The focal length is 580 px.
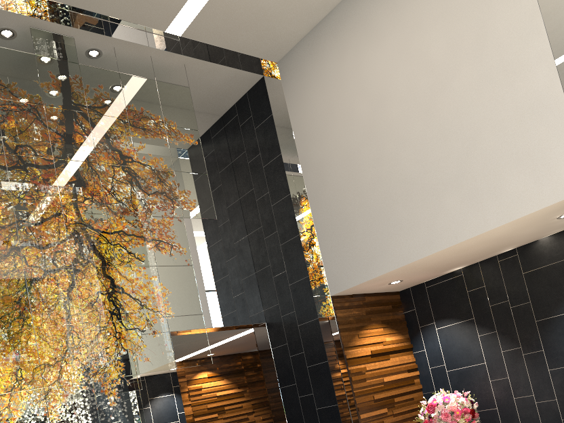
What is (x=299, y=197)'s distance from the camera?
768 centimetres

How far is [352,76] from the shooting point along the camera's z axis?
7075 mm

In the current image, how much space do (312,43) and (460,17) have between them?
6.89 ft

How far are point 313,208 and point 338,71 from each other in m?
1.59

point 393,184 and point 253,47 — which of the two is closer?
point 393,184

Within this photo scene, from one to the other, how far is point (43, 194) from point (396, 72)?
12.5ft

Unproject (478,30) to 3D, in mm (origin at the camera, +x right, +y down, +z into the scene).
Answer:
(1827, -1636, 5855)

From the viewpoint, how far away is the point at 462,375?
7069 millimetres

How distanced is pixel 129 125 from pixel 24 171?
1377 mm

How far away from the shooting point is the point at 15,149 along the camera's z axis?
5917 millimetres

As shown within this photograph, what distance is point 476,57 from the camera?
585 centimetres

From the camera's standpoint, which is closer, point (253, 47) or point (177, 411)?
point (177, 411)

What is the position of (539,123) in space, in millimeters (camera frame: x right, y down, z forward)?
(2233, -741, 5303)

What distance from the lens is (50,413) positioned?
5043 mm

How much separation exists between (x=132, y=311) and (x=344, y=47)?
384cm

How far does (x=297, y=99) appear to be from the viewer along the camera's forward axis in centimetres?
779

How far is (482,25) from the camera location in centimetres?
583

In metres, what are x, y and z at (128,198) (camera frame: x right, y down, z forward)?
(-1.64, -0.12, 6.46)

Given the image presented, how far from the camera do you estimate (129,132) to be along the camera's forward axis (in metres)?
6.82

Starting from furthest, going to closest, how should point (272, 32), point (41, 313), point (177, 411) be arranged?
point (272, 32) → point (177, 411) → point (41, 313)

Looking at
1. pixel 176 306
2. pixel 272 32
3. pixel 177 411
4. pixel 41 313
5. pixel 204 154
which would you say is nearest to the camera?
pixel 41 313

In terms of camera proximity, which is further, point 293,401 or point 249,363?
point 249,363

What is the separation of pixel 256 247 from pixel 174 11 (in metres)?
3.08
